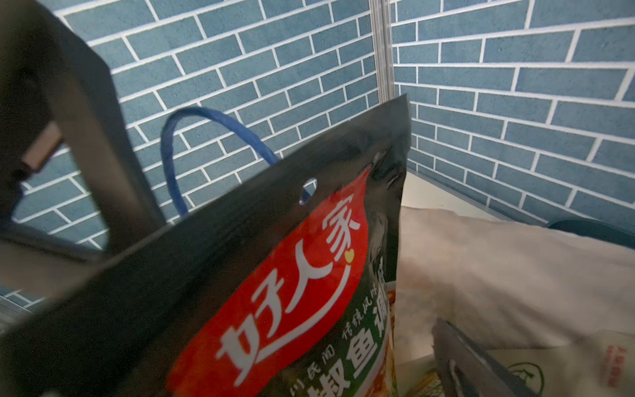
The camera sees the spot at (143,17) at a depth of 37.3 centimetres.
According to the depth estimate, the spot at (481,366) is 6.6 centimetres from the camera.
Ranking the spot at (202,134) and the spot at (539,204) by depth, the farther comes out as the spot at (202,134).
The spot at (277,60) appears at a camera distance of 48.1 centimetres.
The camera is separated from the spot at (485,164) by 45.9 centimetres.
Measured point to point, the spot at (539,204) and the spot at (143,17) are 74.8 centimetres apart.
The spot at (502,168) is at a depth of 43.2 centimetres.
